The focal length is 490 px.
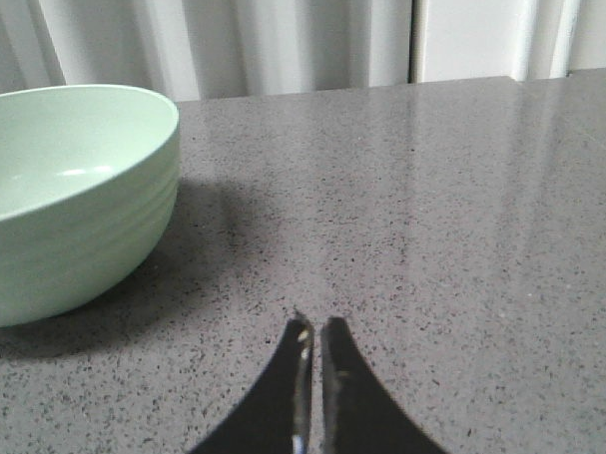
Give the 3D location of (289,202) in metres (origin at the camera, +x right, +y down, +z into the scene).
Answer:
(-0.011, -0.020, 0.385)

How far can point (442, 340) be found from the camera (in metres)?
0.254

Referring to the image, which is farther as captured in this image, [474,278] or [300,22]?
[300,22]

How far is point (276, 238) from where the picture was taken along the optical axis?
34.3cm

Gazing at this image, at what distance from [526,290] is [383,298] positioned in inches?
3.21

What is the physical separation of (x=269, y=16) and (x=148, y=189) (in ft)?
1.330

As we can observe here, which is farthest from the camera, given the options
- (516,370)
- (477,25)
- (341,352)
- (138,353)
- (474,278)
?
(477,25)

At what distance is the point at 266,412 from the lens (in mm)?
77

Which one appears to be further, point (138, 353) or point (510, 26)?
point (510, 26)

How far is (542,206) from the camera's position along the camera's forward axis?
0.354m

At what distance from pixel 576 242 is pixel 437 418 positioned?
0.170 metres

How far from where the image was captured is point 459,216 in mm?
351

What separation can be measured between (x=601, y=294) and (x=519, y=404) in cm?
9.8

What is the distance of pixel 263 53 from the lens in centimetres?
61.1

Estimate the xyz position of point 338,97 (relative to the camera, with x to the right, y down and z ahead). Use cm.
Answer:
(4.4, -15.8, 59.1)

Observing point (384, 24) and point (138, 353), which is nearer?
point (138, 353)

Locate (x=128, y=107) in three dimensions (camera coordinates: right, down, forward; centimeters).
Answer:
(-12.2, -8.4, 34.5)

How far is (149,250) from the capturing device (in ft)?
0.947

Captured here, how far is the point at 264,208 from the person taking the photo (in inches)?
14.97

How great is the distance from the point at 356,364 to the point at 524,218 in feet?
0.960

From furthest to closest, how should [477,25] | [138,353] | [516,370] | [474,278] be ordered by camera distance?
[477,25] → [474,278] → [138,353] → [516,370]

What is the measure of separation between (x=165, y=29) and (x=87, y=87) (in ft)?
0.876

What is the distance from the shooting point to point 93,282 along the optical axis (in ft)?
0.839
